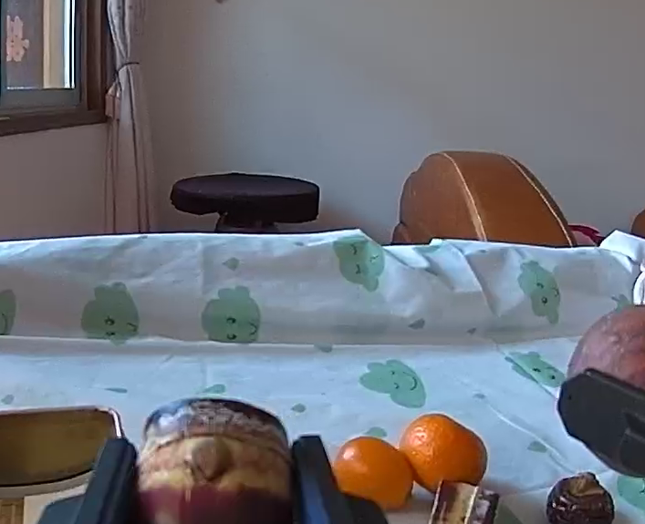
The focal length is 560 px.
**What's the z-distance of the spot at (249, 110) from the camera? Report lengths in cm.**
251.1 cm

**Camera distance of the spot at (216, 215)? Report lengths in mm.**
2359 mm

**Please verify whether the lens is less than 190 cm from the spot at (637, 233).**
No

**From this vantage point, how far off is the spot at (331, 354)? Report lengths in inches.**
16.0 in

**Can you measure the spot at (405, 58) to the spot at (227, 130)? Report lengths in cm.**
89.4 cm

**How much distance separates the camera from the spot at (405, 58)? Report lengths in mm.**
2422 mm

